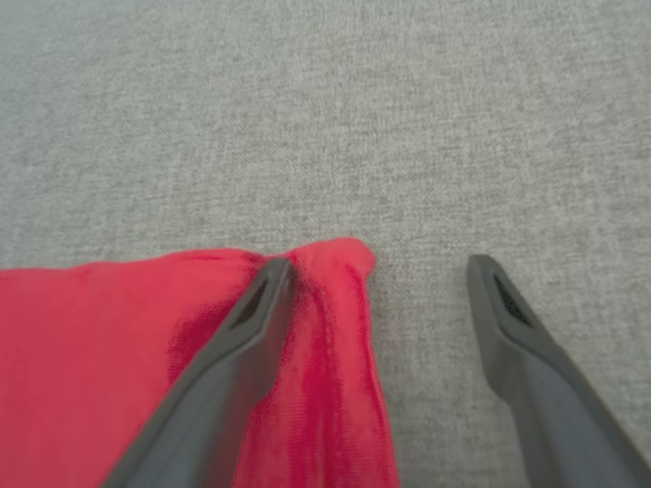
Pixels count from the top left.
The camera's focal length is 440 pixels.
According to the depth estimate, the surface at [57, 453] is 103 mm from the camera.
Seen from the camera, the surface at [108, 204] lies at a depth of 136 mm.
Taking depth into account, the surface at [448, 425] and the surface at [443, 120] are 76 mm apart.
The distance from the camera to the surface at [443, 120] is 115 mm.
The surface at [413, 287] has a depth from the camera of 99 mm.
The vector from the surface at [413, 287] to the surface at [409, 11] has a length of 93 mm.
